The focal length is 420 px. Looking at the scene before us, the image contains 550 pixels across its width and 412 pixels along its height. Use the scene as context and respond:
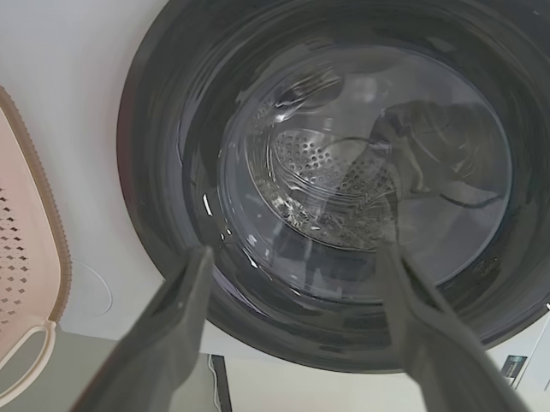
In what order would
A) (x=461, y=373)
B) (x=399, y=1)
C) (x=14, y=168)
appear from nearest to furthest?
(x=461, y=373) → (x=399, y=1) → (x=14, y=168)

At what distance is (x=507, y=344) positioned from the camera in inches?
20.15

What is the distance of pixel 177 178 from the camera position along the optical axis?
16.91 inches

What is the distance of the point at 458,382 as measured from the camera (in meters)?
0.068

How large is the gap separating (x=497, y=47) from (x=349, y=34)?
118 mm

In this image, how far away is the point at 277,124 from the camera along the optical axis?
0.430m

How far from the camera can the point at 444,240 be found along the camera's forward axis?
45.3 centimetres

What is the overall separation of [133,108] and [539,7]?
13.84 inches

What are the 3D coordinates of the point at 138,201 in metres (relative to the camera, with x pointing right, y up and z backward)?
(-0.144, 0.005, -0.445)

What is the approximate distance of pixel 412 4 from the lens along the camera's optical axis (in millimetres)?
310

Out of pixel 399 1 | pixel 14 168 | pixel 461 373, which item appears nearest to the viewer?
pixel 461 373

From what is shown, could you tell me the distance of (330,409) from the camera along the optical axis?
138.1 cm

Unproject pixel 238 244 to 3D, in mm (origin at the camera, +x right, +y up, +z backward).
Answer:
(-42, -44, -471)

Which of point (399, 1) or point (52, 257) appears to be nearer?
point (399, 1)

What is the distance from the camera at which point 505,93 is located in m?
0.332

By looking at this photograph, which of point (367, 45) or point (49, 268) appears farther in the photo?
point (49, 268)

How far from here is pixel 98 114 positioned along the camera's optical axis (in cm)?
44.4

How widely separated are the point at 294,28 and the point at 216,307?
0.316m

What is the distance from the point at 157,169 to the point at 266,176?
11.6cm

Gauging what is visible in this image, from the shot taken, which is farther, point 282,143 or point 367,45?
point 282,143

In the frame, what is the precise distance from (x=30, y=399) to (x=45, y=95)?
0.442 metres

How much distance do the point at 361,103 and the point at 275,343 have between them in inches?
12.10

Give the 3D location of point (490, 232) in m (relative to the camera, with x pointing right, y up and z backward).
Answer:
(0.221, -0.028, -0.415)
